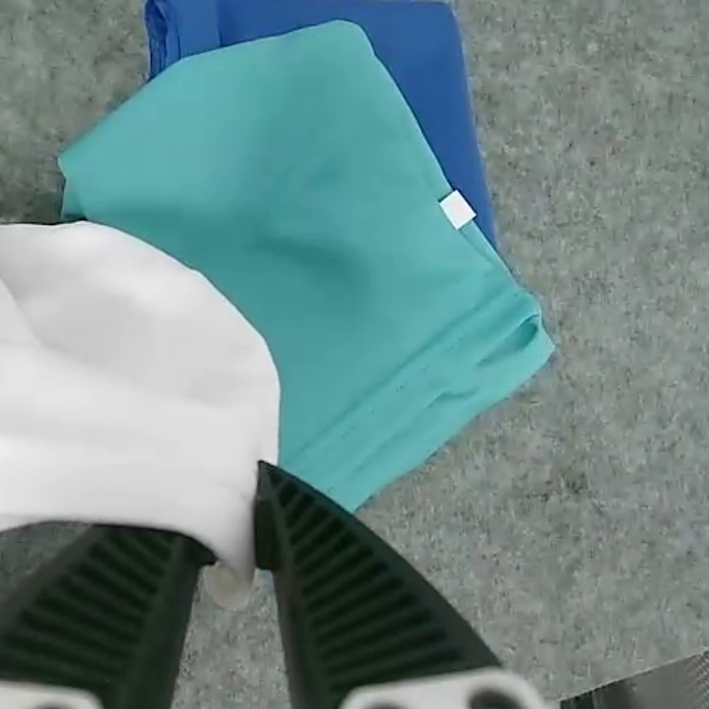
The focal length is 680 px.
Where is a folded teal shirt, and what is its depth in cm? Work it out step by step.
Position in the image: (323, 228)
Opposite edges: (171, 67), (457, 433)
Span in pixels = √((457 − 171)² + (433 − 67)²) = 464 px
Actual span ≈ 17.2 cm
Distance = focal length × actual span / span in pixels = 680 × 17.2 / 464 = 25.2 cm
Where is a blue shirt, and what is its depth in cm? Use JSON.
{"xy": [400, 63], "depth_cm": 29.5}
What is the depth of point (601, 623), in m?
0.342
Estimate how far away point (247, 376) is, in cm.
14.5
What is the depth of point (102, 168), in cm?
24.2
